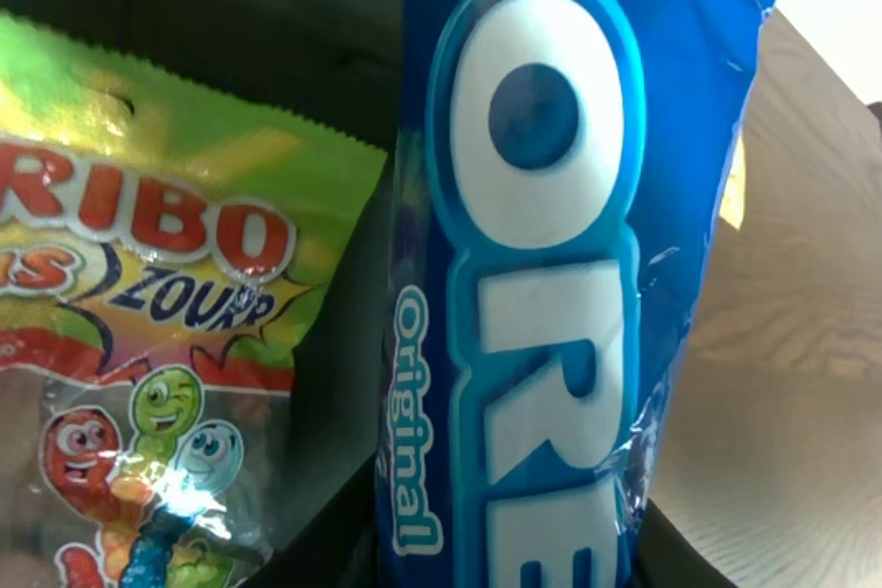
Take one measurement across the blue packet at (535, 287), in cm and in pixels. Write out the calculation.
Real span ≈ 3.9 cm
Edges: (389, 278), (696, 297)
Apparent span = √((696 − 389)² + (297 − 278)²) = 308 px
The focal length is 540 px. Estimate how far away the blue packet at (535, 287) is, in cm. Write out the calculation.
Depth = focal length × real span / apparent span = 540 × 3.9 / 308 = 6.8 cm
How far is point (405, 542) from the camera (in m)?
0.067
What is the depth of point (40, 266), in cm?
11.6
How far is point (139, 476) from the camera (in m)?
0.130
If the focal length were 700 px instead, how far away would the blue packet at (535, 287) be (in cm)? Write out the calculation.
Depth = focal length × real span / apparent span = 700 × 3.9 / 308 = 8.9 cm
